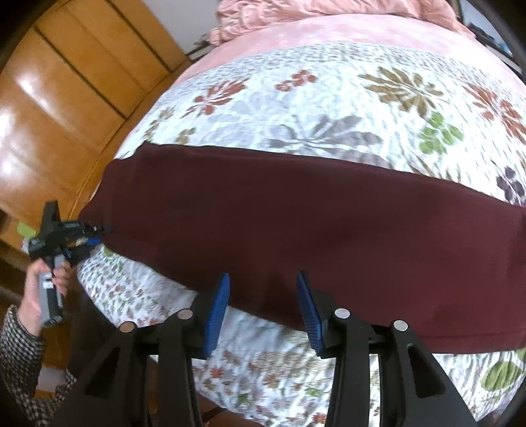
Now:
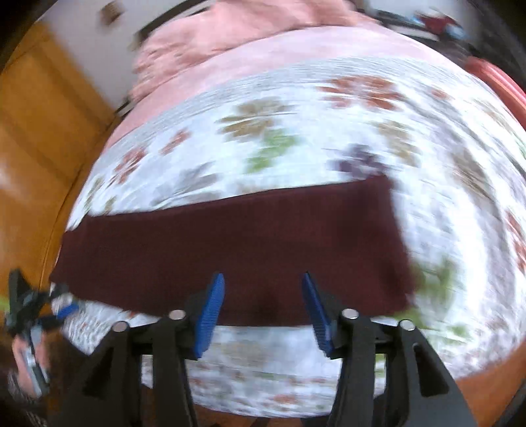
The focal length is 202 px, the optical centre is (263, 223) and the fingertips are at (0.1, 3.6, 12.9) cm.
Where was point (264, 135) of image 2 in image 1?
[419, 112]
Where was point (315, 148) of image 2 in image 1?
[476, 152]
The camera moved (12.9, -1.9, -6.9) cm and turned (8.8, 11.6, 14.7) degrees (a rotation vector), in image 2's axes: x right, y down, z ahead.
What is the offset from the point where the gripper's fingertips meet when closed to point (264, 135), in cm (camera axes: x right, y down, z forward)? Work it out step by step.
Same point in image 1: (419, 112)
Lens distortion: too large to triangulate
Depth ~ 30.0 cm
Right of the camera ~ 0.3 cm
Down from the camera ~ -14.0 cm
From the fingertips = (right, down, depth) - fingertips = (0.3, -14.0, 30.0) - (0.1, 3.6, 12.9) = (0.2, -17.6, 17.1) cm
Is that point where the fingertips would close? no
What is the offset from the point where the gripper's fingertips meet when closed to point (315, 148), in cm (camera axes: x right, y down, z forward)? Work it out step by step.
Same point in image 1: (476, 152)
Lens distortion: too large to triangulate
Depth ~ 25.3 cm
Right of the camera ~ 7.1 cm
Down from the camera ~ -10.2 cm
From the fingertips = (right, down, depth) - fingertips = (7.1, -10.2, 25.3) - (0.1, 3.6, 12.9) = (7.0, -13.8, 12.4) cm
Is that point where the fingertips would close? no
